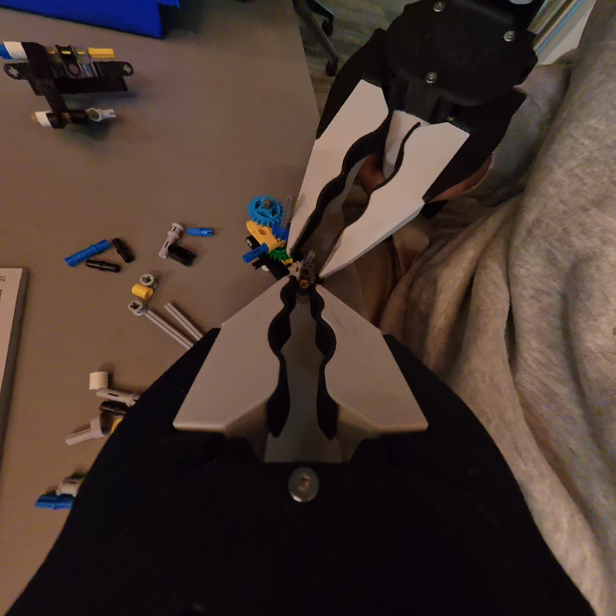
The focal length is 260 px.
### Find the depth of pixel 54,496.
I'd say 115 millimetres.

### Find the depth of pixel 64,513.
I'd say 116 millimetres.

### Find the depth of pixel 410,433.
I'd say 64 millimetres.

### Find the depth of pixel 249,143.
I'd say 219 millimetres.

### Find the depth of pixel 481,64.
I'd say 130 millimetres.

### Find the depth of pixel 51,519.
I'd say 115 millimetres.

